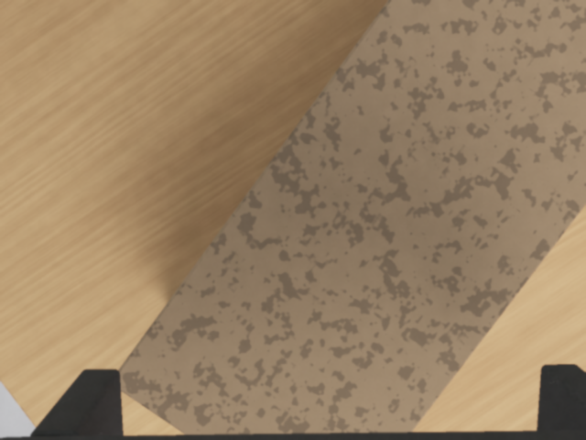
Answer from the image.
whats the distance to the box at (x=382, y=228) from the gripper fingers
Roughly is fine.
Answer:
5 cm
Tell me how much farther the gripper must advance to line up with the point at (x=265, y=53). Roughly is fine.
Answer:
14 cm
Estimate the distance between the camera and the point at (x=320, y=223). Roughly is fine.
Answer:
16 cm
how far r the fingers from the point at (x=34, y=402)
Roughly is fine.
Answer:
18 cm
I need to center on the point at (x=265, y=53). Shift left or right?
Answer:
left
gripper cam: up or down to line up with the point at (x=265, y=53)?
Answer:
up
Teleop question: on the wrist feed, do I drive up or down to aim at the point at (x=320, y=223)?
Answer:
up
